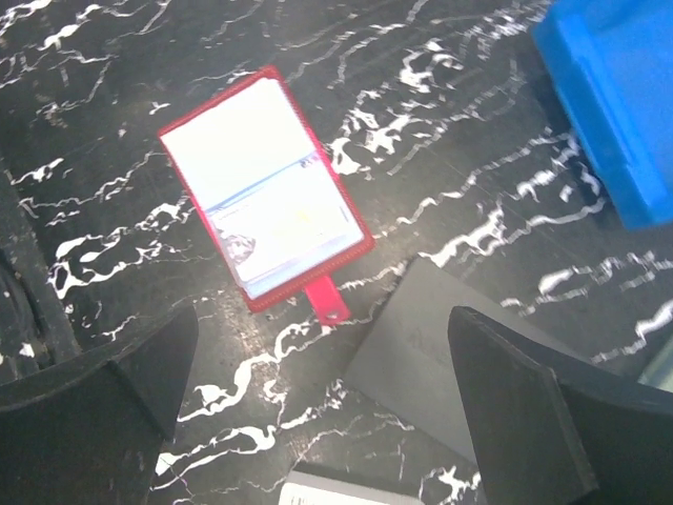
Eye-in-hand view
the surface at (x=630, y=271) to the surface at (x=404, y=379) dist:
181 mm.
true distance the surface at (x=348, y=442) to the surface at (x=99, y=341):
201 mm.
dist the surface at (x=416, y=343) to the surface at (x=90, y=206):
266 mm.
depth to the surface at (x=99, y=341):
340 mm.
